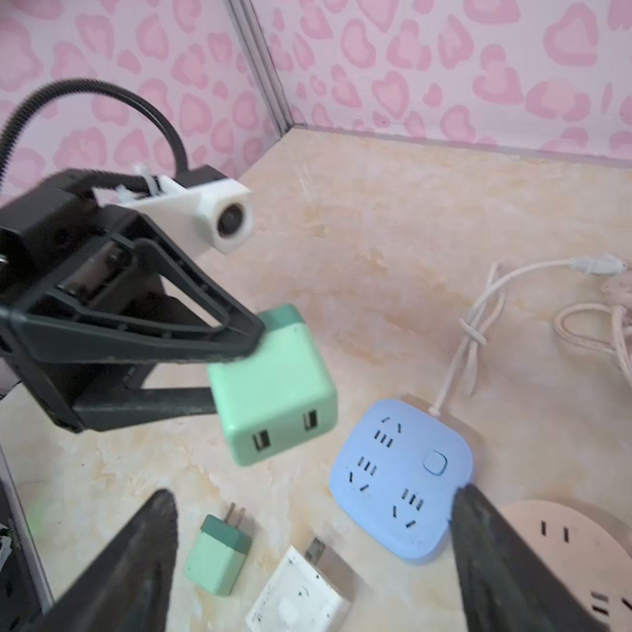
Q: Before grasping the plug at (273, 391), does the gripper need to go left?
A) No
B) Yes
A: B) Yes
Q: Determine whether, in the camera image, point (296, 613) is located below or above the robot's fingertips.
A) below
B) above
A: A) below
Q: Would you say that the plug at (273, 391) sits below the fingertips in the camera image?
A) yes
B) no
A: B) no
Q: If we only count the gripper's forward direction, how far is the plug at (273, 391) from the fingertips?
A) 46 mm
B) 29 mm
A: A) 46 mm
